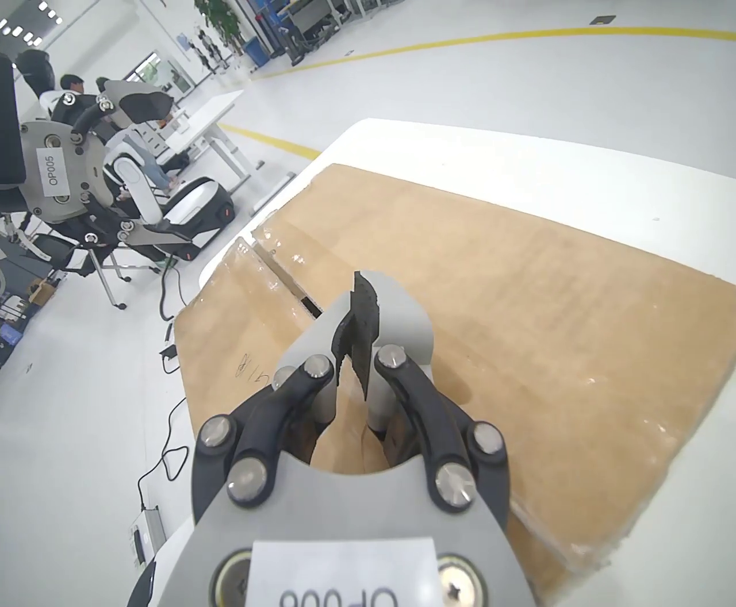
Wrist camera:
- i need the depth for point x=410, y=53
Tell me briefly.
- Around 2.264 meters.
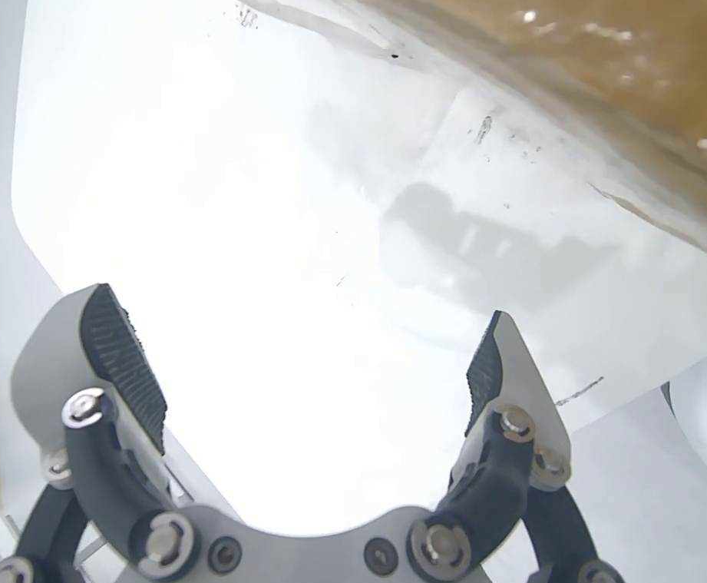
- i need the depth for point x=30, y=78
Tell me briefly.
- Around 0.337 meters.
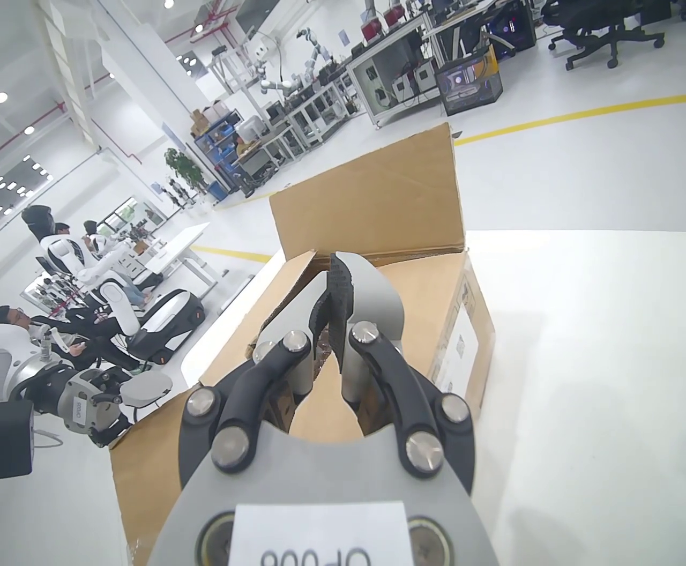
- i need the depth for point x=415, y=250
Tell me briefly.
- Around 0.286 meters.
